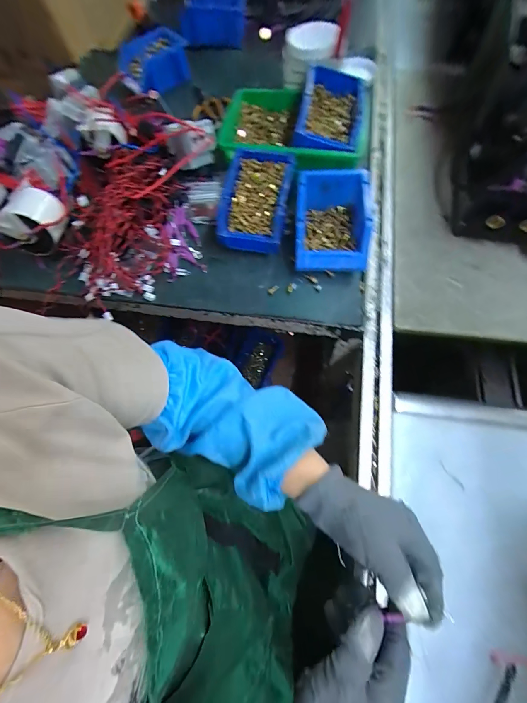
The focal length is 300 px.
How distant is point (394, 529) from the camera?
26.8 cm

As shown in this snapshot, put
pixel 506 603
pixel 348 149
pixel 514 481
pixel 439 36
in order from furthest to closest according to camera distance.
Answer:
pixel 439 36 → pixel 348 149 → pixel 514 481 → pixel 506 603

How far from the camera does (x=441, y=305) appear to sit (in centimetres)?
45.3

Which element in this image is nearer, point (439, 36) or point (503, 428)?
point (503, 428)

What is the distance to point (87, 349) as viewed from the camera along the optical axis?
228mm

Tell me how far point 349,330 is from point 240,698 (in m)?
0.47

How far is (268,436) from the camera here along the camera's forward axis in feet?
0.98

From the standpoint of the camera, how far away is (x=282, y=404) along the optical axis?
336 millimetres

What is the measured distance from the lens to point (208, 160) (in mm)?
580

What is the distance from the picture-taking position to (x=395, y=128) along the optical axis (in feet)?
2.20

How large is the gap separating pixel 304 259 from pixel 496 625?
0.48 meters

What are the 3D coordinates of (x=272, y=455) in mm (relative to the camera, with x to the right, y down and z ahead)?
(8, 100, 291)

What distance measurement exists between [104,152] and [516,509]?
833 millimetres

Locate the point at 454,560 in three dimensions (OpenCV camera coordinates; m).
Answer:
(0.216, 0.236, 0.343)

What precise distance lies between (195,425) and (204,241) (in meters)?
0.34

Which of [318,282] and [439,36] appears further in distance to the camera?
[439,36]

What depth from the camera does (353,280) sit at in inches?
18.63

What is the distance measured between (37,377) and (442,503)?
0.43 meters

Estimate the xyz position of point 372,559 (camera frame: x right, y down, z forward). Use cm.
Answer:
(9.2, 17.7, 25.8)

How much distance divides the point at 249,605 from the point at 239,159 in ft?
2.21

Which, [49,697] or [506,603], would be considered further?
[506,603]

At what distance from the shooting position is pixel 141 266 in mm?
497

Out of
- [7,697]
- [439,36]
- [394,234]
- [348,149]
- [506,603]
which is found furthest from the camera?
[439,36]
